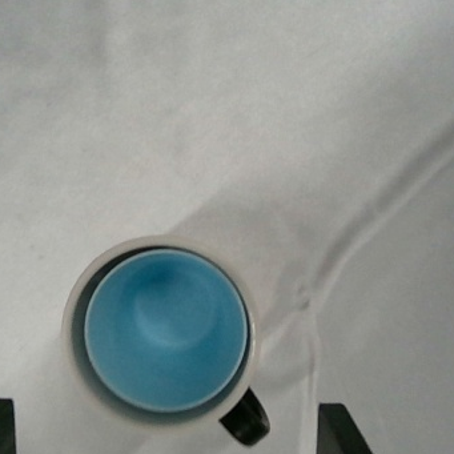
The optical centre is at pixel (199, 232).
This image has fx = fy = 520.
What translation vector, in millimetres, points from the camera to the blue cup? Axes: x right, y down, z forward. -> [-17, 50, 259]
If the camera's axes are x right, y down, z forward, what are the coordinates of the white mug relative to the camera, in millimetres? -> [-59, 43, 245]
